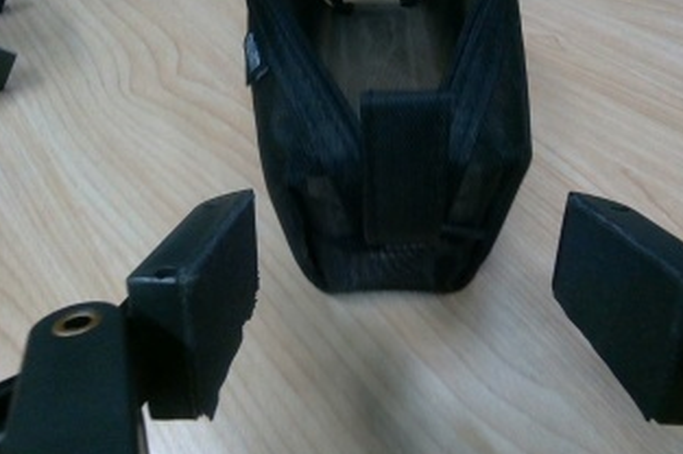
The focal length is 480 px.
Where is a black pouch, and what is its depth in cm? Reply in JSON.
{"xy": [446, 145], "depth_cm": 10.4}
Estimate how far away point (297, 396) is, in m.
0.14
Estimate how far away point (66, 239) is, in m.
0.18
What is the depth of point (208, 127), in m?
0.22
